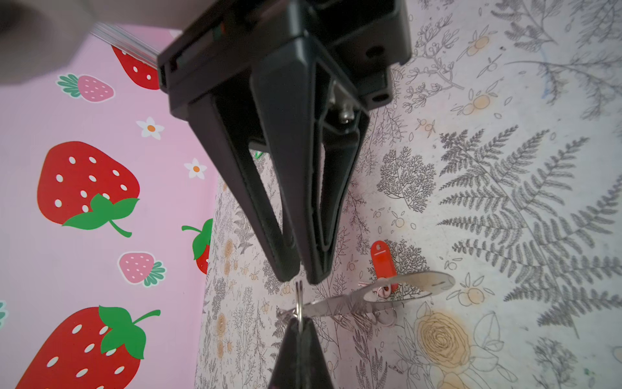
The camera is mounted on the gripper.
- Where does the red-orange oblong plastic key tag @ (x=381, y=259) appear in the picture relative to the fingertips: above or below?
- Above.
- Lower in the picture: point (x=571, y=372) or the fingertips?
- Point (x=571, y=372).
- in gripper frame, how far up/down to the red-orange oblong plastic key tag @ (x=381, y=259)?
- 2.4 inches down.
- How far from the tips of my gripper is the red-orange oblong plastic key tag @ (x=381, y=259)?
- 6.2 inches.
